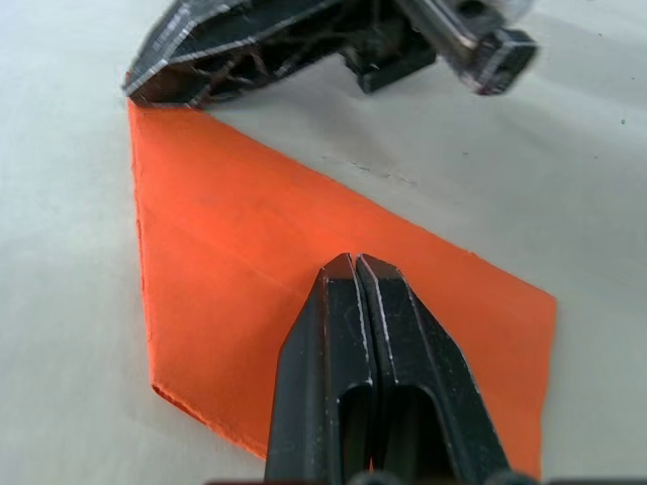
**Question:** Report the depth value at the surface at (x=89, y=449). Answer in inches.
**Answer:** Roughly 2.9in.

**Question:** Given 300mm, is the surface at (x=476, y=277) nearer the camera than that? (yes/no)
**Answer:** Yes.

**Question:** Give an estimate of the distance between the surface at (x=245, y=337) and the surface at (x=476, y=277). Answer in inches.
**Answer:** That's roughly 2.6in.

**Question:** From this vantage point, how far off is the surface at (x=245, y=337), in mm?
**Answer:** Maybe 86mm.

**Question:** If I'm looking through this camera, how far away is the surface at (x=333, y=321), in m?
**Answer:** It's about 0.066m away.

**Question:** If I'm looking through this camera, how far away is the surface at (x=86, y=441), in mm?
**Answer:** The depth is 74mm.

